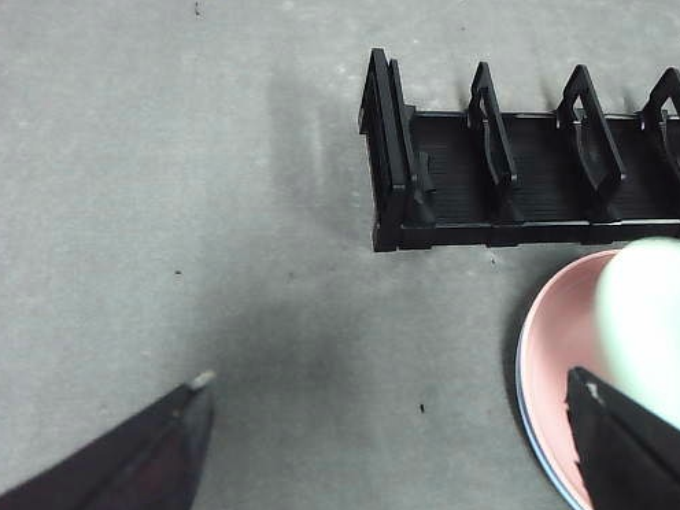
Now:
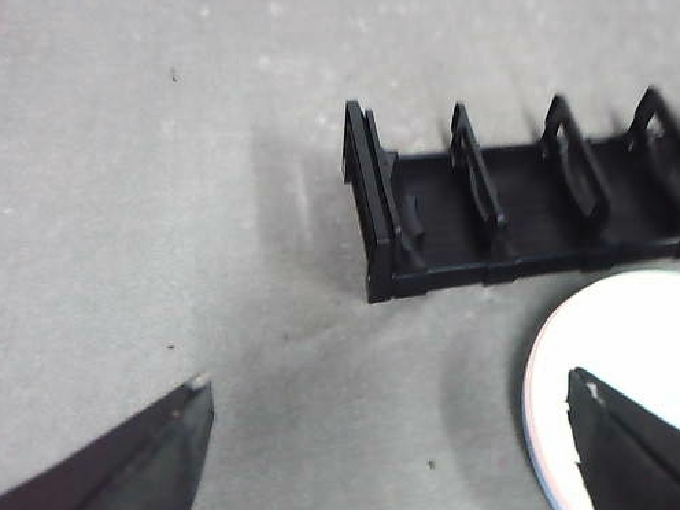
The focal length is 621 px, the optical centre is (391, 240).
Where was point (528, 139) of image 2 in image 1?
[543, 108]
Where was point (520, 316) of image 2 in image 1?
[520, 278]
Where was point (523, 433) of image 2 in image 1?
[512, 388]
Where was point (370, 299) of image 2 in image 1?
[376, 248]
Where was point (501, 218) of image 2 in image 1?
[514, 179]
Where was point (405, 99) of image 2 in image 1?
[425, 57]
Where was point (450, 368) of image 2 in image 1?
[448, 320]
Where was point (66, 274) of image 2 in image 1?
[77, 192]
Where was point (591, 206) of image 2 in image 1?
[599, 180]
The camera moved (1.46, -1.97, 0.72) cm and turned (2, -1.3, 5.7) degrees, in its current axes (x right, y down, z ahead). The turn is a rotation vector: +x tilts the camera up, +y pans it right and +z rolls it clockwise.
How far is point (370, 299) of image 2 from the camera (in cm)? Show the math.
Same point in image 1: (376, 248)
Lens distortion: small
Without the rotation = (376, 248) rotated by (-2, 1.3, -5.7) degrees = (392, 270)
Disparity in y = 270 - 299 = -29 px
Pixels from centre = 270 - 240 = 30 px
Depth = (focal length * move down - pixels from centre * move ahead) / disparity = (621 * (-1.97) - 30 * 0.72) / (-29) = (-1223.37 - 21.6) / (-29) = -1244.97 / (-29) = 42.9 cm
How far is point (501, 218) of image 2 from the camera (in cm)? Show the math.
Same point in image 1: (514, 179)
Lens distortion: small
Without the rotation = (514, 179) rotated by (-2, 1.3, -5.7) degrees = (523, 188)
Disparity in y = 188 - 218 = -30 px
Pixels from centre = 188 - 240 = -52 px
Depth = (focal length * move down - pixels from centre * move ahead) / disparity = (621 * (-1.97) - (-52) * 0.72) / (-30) = (-1223.37 - (-37.44)) / (-30) = -1185.93 / (-30) = 39.5 cm
